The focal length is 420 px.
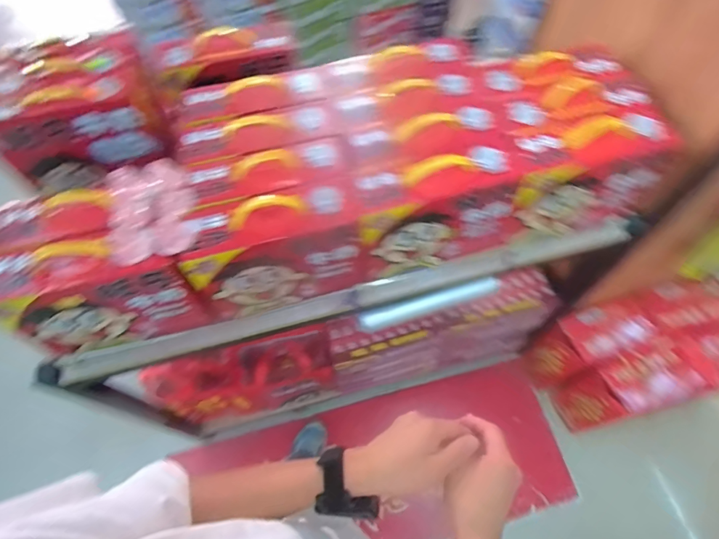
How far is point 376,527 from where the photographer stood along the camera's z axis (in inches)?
50.82

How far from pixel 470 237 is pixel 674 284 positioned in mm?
947

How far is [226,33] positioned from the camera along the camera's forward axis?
0.834 metres

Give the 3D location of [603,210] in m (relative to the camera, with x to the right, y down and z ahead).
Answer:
(0.457, -0.111, 0.784)

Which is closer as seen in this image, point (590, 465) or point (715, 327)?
point (715, 327)

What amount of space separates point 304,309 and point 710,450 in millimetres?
1648

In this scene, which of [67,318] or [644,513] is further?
[644,513]

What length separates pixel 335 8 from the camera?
197.2 cm

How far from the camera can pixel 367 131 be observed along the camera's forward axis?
2.422 ft

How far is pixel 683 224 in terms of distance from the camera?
844 mm

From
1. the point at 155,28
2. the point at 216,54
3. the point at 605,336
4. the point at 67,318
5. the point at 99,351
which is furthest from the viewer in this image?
the point at 155,28

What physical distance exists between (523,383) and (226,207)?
3.812ft

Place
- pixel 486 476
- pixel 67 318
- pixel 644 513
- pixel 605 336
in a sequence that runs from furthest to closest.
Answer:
1. pixel 644 513
2. pixel 605 336
3. pixel 67 318
4. pixel 486 476

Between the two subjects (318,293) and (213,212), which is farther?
(318,293)

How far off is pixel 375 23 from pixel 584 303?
175.1 centimetres

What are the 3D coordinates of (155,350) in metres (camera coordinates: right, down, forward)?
(-0.363, 0.144, 0.747)

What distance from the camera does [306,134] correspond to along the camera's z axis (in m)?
0.713

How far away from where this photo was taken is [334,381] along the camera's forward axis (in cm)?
116.1

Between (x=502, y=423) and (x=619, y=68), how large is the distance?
3.567 ft

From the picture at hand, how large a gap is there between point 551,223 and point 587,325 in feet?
1.856

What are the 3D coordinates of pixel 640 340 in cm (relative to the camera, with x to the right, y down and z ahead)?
(77.7, 19.6, 116.2)

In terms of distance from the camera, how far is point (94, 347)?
2.345 feet

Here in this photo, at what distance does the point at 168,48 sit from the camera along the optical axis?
0.837m
